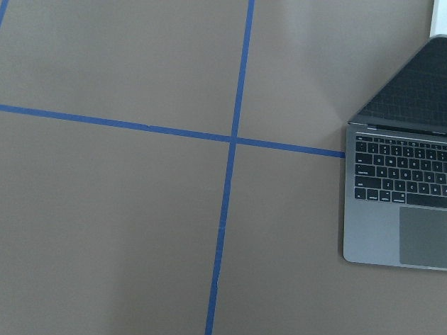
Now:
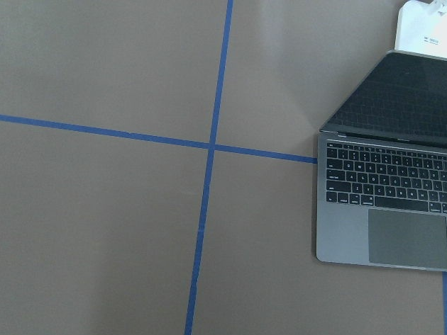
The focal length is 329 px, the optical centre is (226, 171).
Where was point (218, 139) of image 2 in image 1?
[240, 132]
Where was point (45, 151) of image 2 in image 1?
[62, 144]
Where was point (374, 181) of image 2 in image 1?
[407, 177]
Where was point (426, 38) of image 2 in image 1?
out of view
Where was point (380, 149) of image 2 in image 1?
[413, 142]
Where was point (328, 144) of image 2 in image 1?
[357, 138]
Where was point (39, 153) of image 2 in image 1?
[57, 146]
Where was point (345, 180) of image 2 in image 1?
[375, 175]
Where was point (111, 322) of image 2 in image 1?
[130, 320]
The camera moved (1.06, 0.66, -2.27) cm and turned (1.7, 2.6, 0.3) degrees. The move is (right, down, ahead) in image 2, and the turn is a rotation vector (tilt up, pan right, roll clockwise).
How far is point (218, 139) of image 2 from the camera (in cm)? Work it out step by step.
Same point in image 1: (240, 132)
Lens distortion: small
Corrected for the turn = (240, 132) rotated by (-1.7, -2.6, -0.3) degrees = (225, 142)
Parallax in x = 225 - 218 = 7 px, too small to triangulate
Estimated depth: about 53.7 cm
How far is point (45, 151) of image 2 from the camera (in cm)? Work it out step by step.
Same point in image 1: (62, 144)
Lens distortion: small
Corrected for the turn = (62, 144) rotated by (-1.7, -2.6, -0.3) degrees = (43, 154)
Parallax in y = 154 - 151 = 3 px, too small to triangulate
Estimated depth: about 50.4 cm
